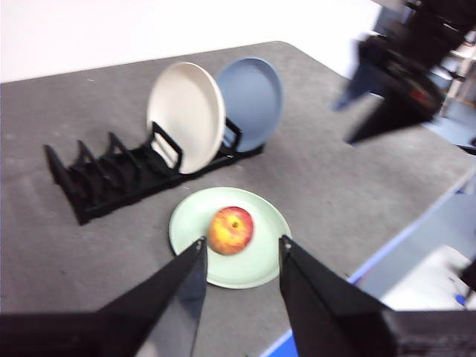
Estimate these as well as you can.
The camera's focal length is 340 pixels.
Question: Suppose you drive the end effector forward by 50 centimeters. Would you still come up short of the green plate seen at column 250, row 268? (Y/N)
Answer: N

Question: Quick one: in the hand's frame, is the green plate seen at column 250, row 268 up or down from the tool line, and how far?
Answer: down by 24.7 centimeters

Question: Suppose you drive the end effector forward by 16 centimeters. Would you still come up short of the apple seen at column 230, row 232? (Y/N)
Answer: Y

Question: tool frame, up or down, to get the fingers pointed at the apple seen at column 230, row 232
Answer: down

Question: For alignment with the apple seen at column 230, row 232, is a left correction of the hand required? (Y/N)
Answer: Y

